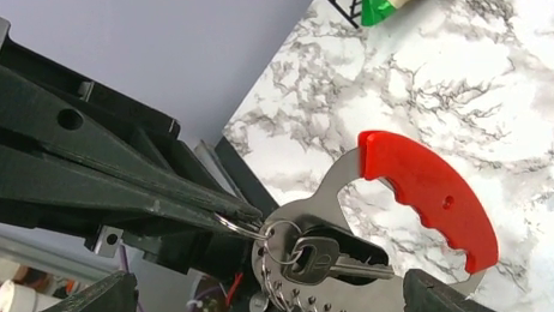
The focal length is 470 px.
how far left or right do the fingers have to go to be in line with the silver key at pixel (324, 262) 2.2 cm to the right.
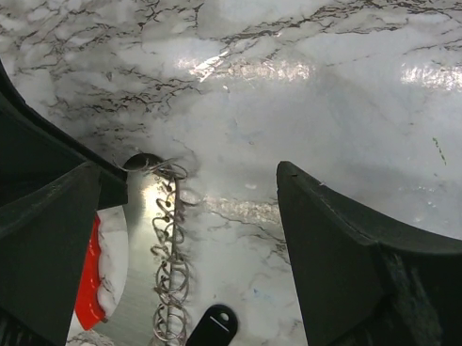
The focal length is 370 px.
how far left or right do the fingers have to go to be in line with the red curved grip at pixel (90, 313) 7.5 cm to the left.
